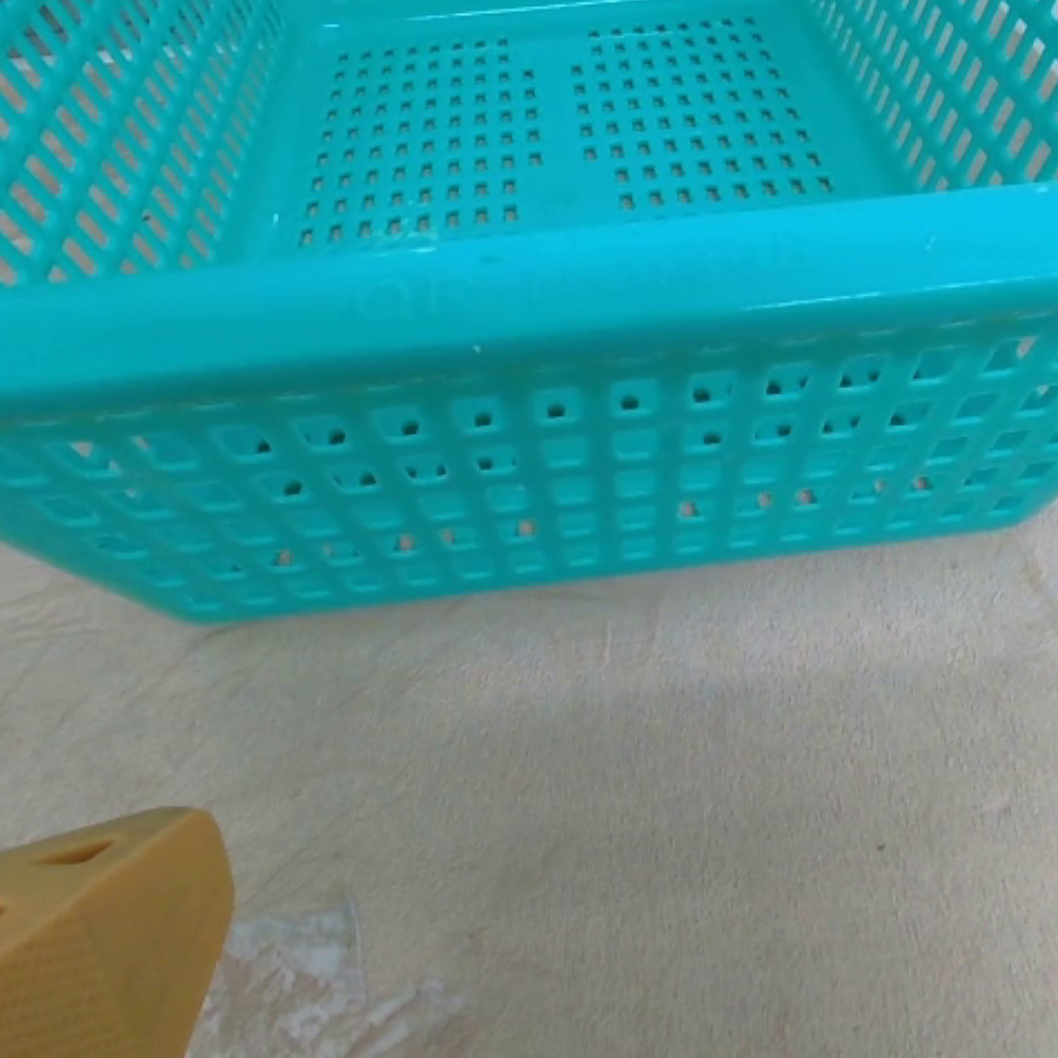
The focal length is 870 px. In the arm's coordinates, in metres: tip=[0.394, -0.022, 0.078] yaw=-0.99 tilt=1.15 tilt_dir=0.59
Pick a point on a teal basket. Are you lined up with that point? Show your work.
Teal basket: at (350, 295)
Going straight down, the gripper lands at: (660, 970)
Error right in the image ≈ -0.028 m
Error up in the image ≈ 0.036 m
Image right, in the arm's axes = (cos(yaw), sin(yaw)) = (cos(-0.99), sin(-0.99)) = (0.549, -0.836)
Image up, in the arm's axes = (-sin(yaw), cos(yaw)) = (0.836, 0.549)
Move = error right × image right + error up × image up = -0.028 × (0.549, -0.836) + 0.036 × (0.836, 0.549) = (0.015, 0.043) m
Goal = tip + move = (0.394, -0.022) + (0.015, 0.043) = (0.409, 0.021) m
Distance to move = √(0.015² + 0.043²) = 0.046 m
Lined up (within 0.02 m)? 0.046 ≥ 0.02, so no
